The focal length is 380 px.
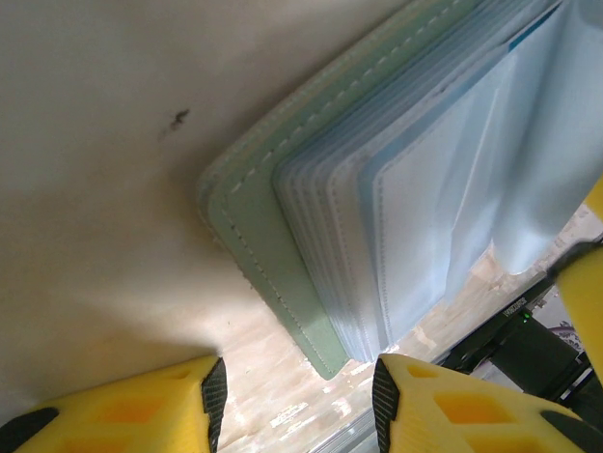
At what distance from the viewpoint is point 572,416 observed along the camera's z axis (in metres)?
0.062

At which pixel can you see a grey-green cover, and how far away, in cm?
(268, 237), 6.2 cm

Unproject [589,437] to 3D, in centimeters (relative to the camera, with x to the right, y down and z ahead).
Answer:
(4.3, 3.1, 5.7)

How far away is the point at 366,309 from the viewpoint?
3.47 inches

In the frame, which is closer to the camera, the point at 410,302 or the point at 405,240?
the point at 405,240

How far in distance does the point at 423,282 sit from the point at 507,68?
0.189 feet

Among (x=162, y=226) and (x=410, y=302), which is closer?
(x=162, y=226)

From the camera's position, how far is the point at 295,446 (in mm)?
189

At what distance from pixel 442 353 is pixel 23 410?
0.971ft

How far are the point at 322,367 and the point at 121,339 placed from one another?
0.067 m

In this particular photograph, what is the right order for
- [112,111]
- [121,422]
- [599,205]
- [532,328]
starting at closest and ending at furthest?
[112,111] → [121,422] → [599,205] → [532,328]

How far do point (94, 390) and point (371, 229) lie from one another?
5.9cm

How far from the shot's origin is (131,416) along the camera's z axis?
0.069m

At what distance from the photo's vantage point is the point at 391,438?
7.8 centimetres

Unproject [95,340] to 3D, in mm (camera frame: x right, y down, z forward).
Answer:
(-35, 19, 63)

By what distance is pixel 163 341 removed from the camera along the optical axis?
2.95 inches

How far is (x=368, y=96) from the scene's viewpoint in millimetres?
60

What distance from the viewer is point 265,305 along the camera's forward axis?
9.1 centimetres
